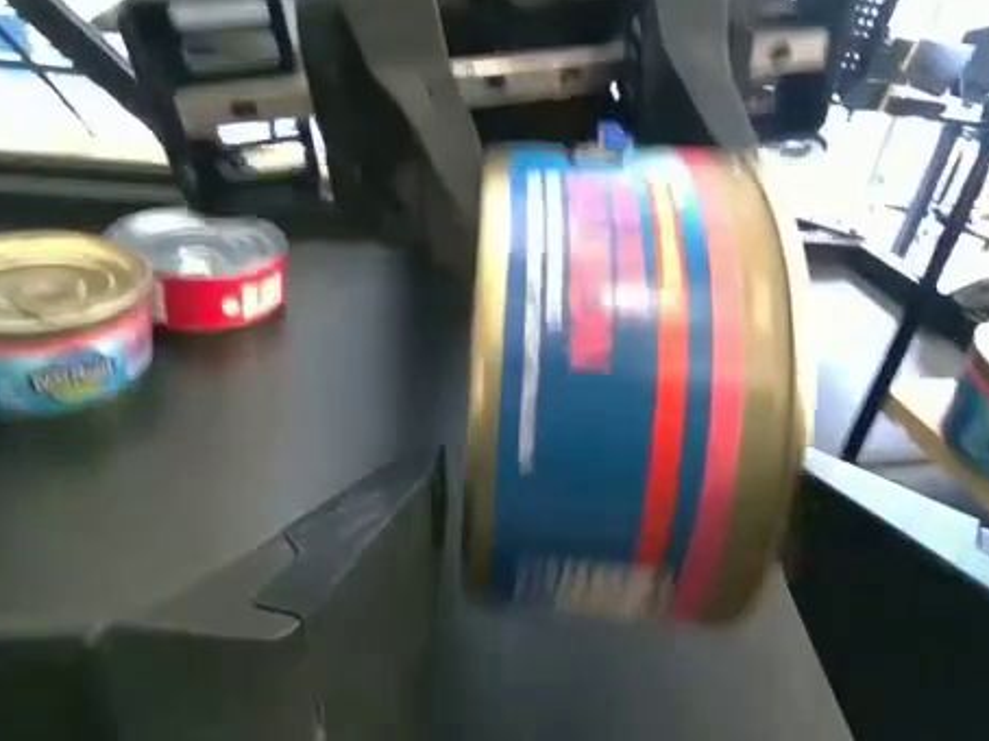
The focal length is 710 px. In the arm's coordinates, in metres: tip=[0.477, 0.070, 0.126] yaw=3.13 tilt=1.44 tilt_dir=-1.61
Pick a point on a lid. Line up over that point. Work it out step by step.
Lid: at (20, 282)
Going straight down, the gripper lands at: (621, 471)
Gap right in the image ≈ -0.220 m
Gap up in the image ≈ 0.182 m
Image right, in the arm's axes = (cos(yaw), sin(yaw)) = (cos(3.13), sin(3.13)) = (-1.000, 0.012)
Image up, in the arm's axes = (-sin(yaw), cos(yaw)) = (-0.012, -1.000)
Move = gap right × image right + gap up × image up = -0.220 × (-1.000, 0.012) + 0.182 × (-0.012, -1.000) = (0.218, -0.185) m
Goal = tip + move = (0.477, 0.070) + (0.218, -0.185) = (0.695, -0.115) m
Distance to move = √(0.218² + (-0.185)²) = 0.286 m
Lined up already (within 0.02 m)? 0.286 ≥ 0.02, so no
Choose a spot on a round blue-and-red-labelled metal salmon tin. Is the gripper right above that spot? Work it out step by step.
Round blue-and-red-labelled metal salmon tin: at (639, 393)
Going straight down, the gripper lands at: (621, 471)
Gap right in the image ≈ -0.003 m
Gap up in the image ≈ -0.011 m (measured parallel to the ground, though from here the point appears above the landing spot)
Image right, in the arm's axes = (cos(yaw), sin(yaw)) = (cos(3.13), sin(3.13)) = (-1.000, 0.012)
Image up, in the arm's axes = (-sin(yaw), cos(yaw)) = (-0.012, -1.000)
Move = gap right × image right + gap up × image up = -0.003 × (-1.000, 0.012) + (-0.011) × (-0.012, -1.000) = (0.003, 0.011) m
Goal = tip + move = (0.477, 0.070) + (0.003, 0.011) = (0.480, 0.081) m
Distance to move = √(0.003² + 0.011²) = 0.011 m
Lined up (within 0.02 m)? 0.011 < 0.02, so yes
